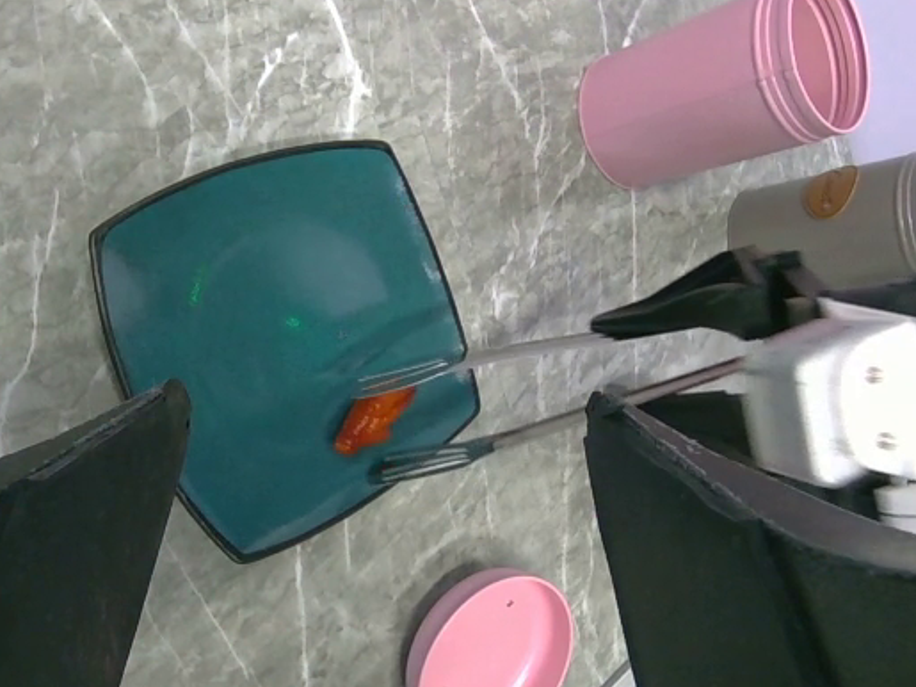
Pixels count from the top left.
[request] Which sits closer to the camera, the teal plate located at (274, 278) or the shallow pink round lunch box located at (491, 648), in this frame?
[A] the shallow pink round lunch box
[B] the teal plate
[reply] [B] the teal plate
[request] Give your best guess for how wide the pink cylindrical tub located at (760, 77) is.
[A] 0.052 meters
[B] 0.028 meters
[C] 0.096 meters
[reply] [C] 0.096 meters
[request] What's the depth to the pink cylindrical tub located at (760, 77)?
[A] 0.671 meters
[B] 1.105 meters
[C] 0.247 meters
[D] 0.408 meters
[reply] [D] 0.408 meters
[request] How far does the shallow pink round lunch box located at (491, 648) sit from the teal plate located at (274, 278)?
[A] 0.026 meters
[B] 0.265 meters
[C] 0.121 meters
[D] 0.056 meters
[reply] [B] 0.265 meters
